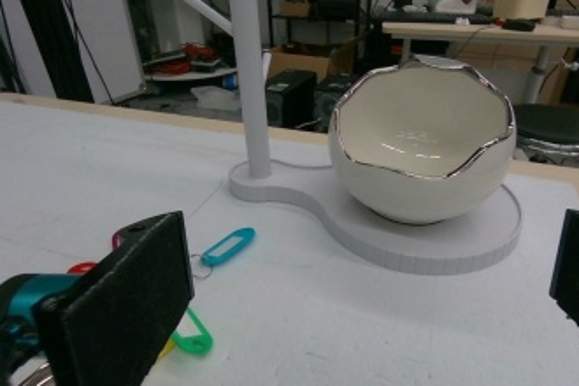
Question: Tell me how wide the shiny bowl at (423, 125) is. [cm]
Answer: 12.8

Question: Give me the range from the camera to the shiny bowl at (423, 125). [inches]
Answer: 12.5

